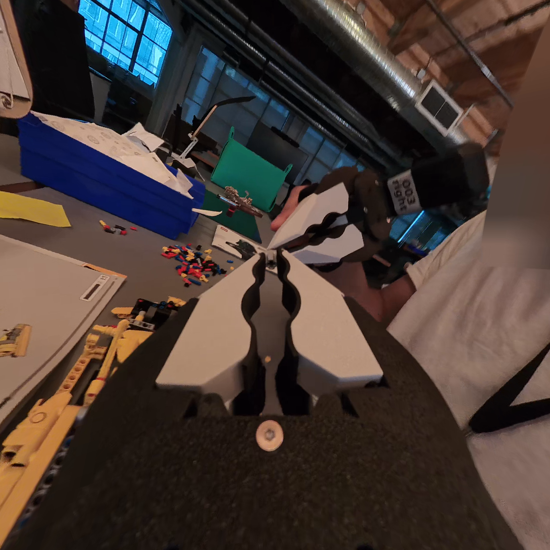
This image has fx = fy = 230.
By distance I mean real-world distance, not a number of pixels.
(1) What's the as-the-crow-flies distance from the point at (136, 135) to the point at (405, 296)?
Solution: Around 683 mm, point to point.
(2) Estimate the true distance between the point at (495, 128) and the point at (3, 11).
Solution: Roughly 5519 mm in a straight line.
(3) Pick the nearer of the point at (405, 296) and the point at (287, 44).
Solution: The point at (405, 296).
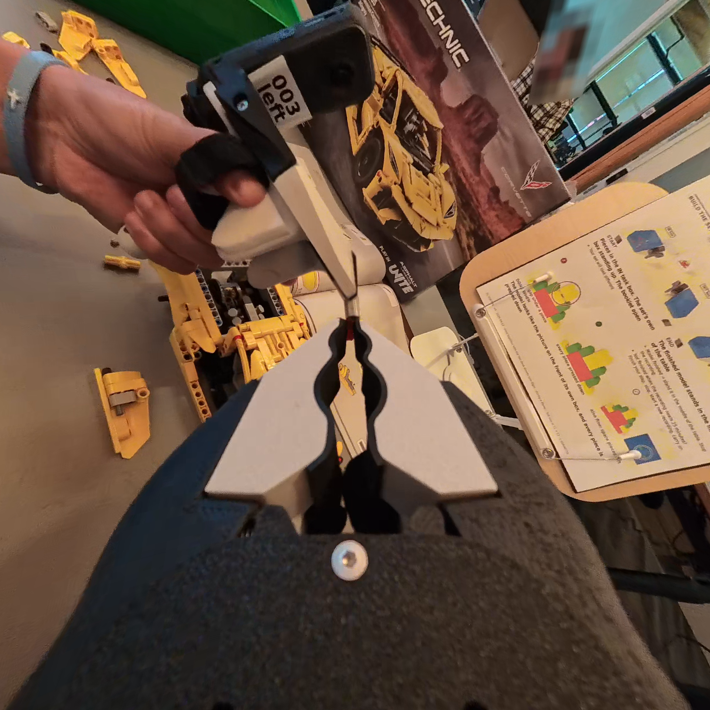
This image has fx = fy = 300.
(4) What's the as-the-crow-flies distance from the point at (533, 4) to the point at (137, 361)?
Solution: Around 2039 mm, point to point.
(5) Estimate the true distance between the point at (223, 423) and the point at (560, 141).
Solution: Roughly 5419 mm in a straight line.
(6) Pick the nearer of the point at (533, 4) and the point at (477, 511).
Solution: The point at (477, 511).
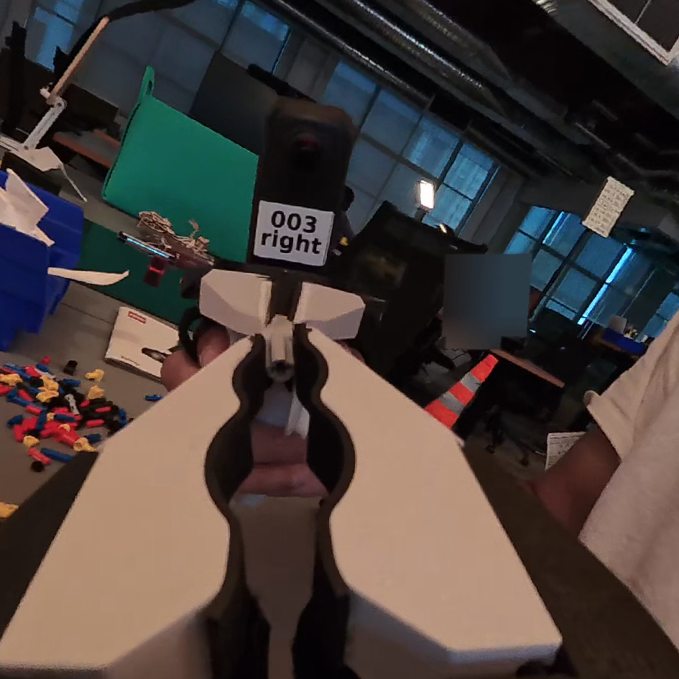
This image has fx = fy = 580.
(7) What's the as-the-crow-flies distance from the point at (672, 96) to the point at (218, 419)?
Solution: Around 4797 mm, point to point.
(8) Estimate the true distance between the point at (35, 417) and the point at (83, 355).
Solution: Roughly 147 mm in a straight line.
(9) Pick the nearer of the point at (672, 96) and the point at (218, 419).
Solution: The point at (218, 419).
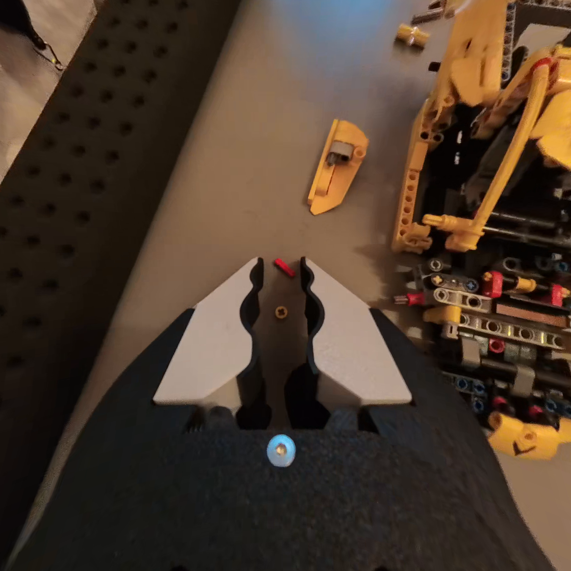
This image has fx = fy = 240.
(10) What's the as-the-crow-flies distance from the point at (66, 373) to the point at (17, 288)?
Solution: Around 57 mm, point to point.
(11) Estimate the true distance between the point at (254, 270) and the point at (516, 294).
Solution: Roughly 140 mm in a straight line.
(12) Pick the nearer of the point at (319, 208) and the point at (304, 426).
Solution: The point at (304, 426).
